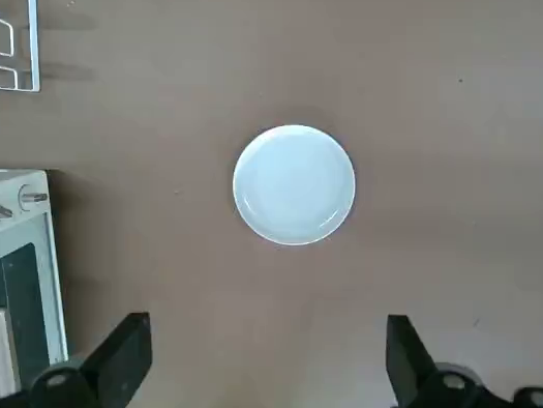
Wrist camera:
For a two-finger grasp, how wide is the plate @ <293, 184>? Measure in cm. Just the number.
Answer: 18.8
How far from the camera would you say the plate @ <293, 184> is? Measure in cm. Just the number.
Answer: 62.0
